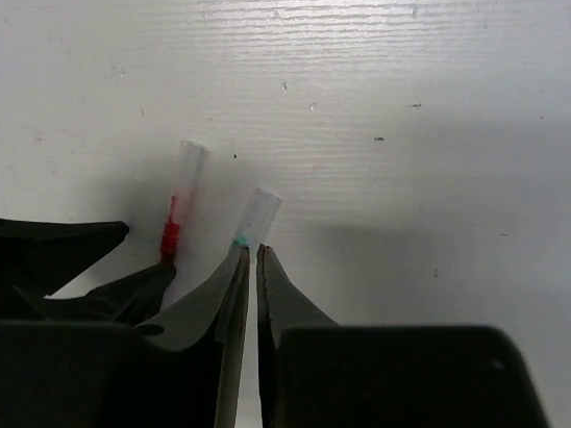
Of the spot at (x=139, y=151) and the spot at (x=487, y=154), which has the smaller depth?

the spot at (x=487, y=154)

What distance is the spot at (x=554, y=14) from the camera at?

about 162 mm

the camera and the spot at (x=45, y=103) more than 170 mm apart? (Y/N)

Y

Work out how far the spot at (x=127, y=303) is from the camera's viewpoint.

about 188 mm

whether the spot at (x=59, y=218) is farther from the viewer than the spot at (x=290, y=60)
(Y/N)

Y

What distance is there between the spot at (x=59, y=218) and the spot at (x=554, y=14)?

about 282 mm

